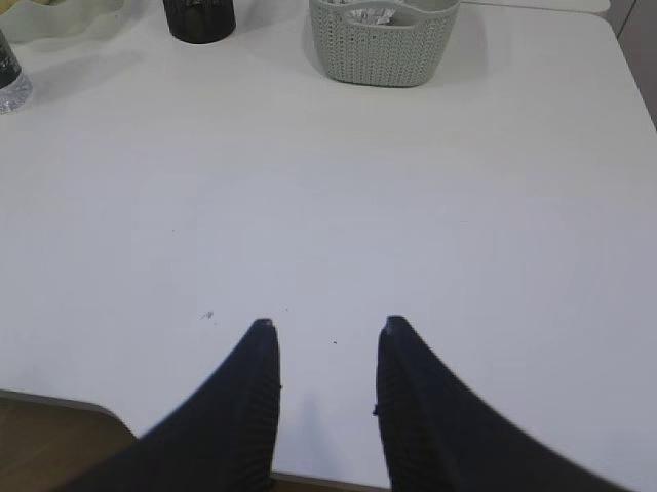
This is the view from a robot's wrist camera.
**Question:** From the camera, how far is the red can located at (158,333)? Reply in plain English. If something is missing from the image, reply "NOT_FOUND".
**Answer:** NOT_FOUND

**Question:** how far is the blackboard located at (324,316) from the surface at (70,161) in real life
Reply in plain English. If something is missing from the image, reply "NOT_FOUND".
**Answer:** NOT_FOUND

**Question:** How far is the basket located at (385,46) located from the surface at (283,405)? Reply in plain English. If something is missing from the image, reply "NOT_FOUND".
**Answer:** Roughly 348 millimetres in a straight line.

